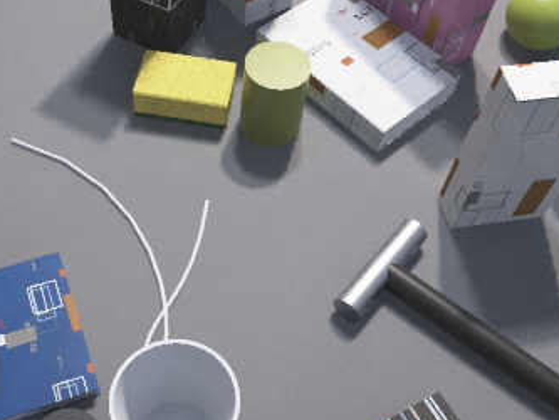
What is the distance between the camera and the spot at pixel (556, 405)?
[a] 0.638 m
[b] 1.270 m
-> [a] 0.638 m
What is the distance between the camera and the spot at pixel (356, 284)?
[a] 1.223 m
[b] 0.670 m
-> [b] 0.670 m
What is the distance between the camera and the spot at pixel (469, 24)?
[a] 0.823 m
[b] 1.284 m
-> [a] 0.823 m
